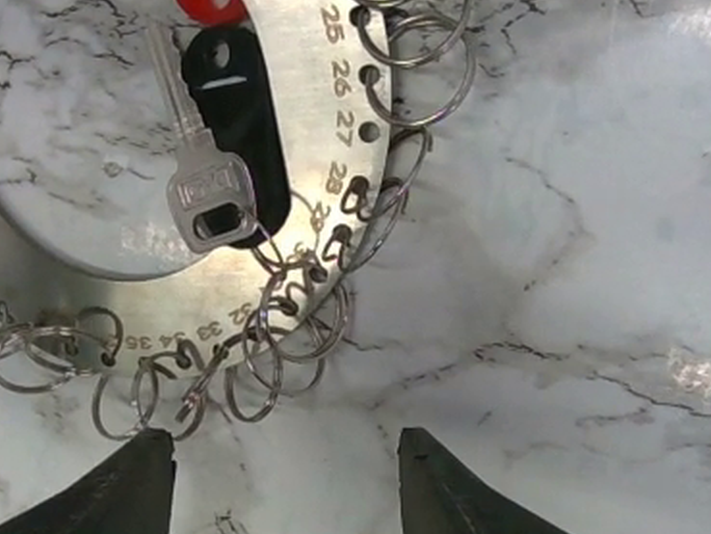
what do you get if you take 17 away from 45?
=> 45 minus 17 is 28.
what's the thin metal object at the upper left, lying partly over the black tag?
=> a silver key
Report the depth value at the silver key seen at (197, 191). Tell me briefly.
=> Approximately 0.18 metres.
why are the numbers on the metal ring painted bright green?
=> they aren't bright green, they're dark markings on the silvery metal.
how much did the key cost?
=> can't tell from the photo
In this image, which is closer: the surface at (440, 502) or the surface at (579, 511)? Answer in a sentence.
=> The surface at (440, 502) is in front.
